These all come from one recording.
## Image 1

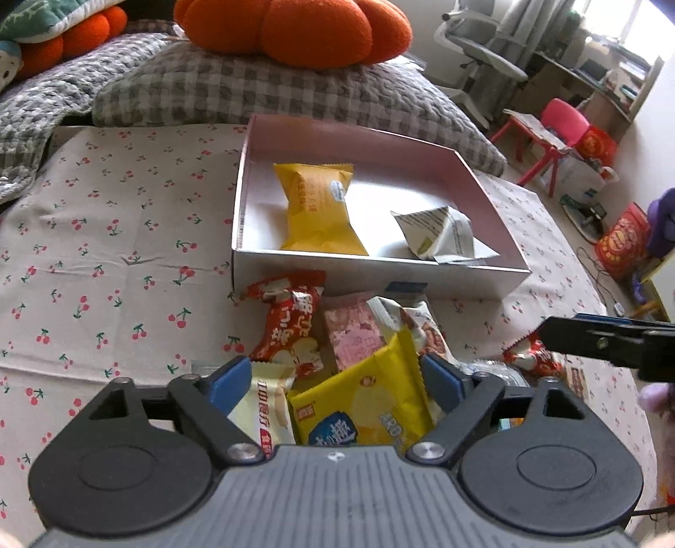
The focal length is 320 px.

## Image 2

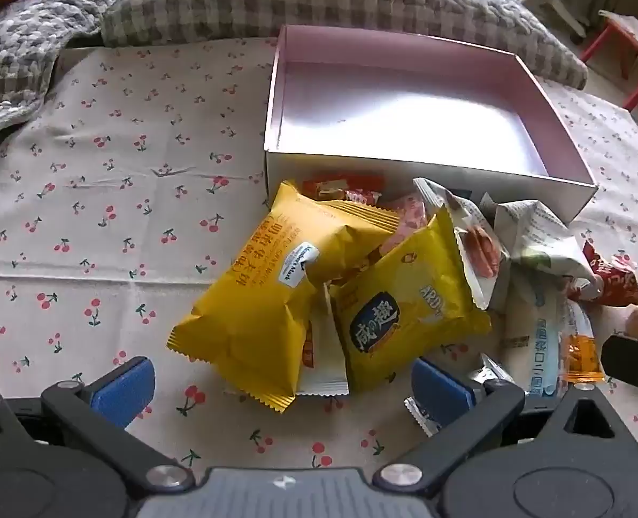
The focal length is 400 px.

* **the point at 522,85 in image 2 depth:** 349 mm
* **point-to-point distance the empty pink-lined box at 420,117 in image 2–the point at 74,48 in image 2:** 399 mm
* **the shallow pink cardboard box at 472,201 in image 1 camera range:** 328 mm
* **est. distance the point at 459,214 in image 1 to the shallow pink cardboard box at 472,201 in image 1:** 103 mm
